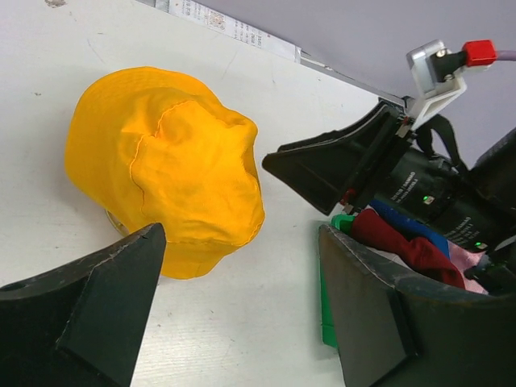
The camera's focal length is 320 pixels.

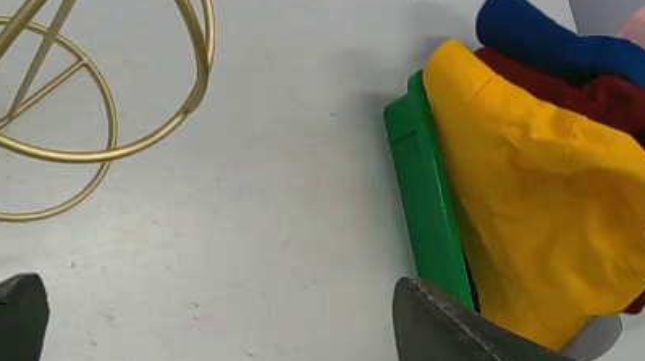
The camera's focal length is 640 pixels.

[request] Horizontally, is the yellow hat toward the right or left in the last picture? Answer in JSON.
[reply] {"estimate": "right"}
